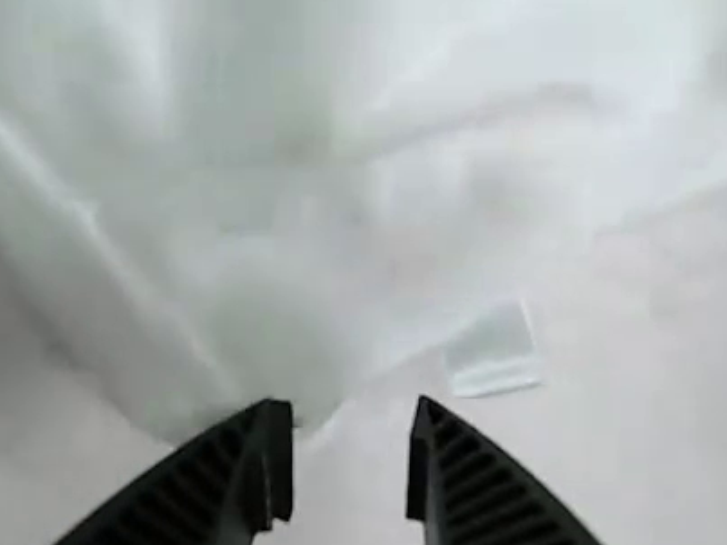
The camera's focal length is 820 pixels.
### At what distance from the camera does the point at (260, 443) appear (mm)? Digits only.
118

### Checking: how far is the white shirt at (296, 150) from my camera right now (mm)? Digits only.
124

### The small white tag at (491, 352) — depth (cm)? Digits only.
14.9

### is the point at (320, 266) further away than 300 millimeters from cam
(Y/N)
N.

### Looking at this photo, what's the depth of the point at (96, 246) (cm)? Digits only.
12.6

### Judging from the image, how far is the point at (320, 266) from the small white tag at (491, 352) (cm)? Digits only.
3.7

